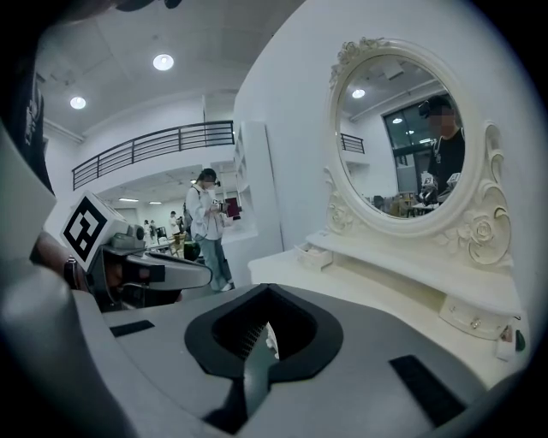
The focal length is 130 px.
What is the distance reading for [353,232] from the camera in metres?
0.49

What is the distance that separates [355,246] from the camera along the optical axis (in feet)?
1.39

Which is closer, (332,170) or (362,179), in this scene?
(362,179)

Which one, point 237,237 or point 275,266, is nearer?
point 275,266

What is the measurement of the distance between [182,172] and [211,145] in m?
1.06

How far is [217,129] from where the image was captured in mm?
3032

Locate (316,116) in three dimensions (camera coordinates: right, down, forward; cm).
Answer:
(21.9, -53.1, 54.4)

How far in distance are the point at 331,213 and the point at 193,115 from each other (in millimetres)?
4460

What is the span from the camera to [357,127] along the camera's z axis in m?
0.39

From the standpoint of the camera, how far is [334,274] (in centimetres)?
43.5

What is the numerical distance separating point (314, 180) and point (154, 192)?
16.631 feet

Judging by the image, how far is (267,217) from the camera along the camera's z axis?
1257mm

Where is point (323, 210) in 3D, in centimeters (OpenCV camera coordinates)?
(27.1, -5.5, 68.0)

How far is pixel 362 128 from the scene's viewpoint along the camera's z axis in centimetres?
38.1

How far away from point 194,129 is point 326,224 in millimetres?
4160

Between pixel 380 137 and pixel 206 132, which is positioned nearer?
pixel 380 137

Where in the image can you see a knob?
(475, 322)

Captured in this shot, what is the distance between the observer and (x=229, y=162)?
3133 mm
